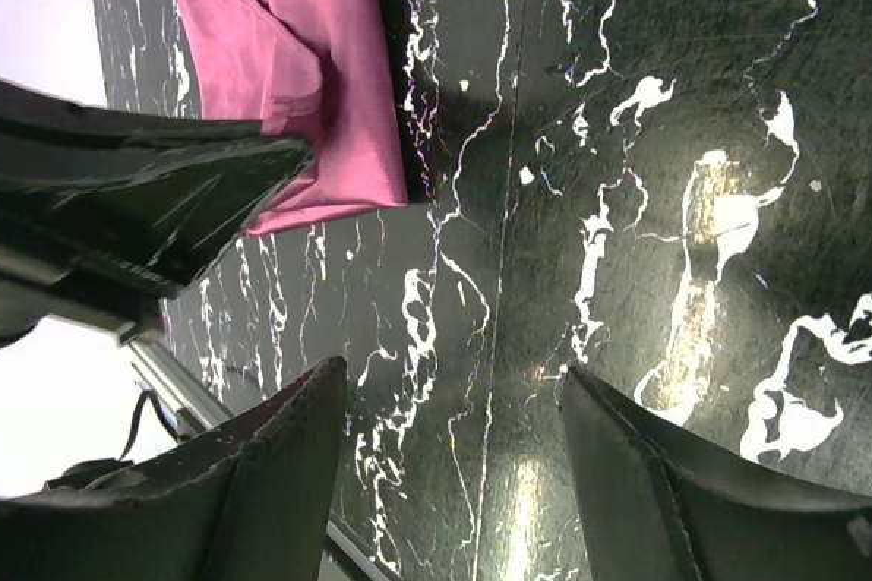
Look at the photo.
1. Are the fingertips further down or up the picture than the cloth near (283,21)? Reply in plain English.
In the picture, the fingertips appear further down.
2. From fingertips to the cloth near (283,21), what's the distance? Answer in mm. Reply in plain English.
The Euclidean distance from the gripper fingertips to the cloth near (283,21) is 258 mm.
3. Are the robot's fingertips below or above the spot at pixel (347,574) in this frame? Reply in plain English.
The robot's fingertips appear above the spot at pixel (347,574) in the frame.
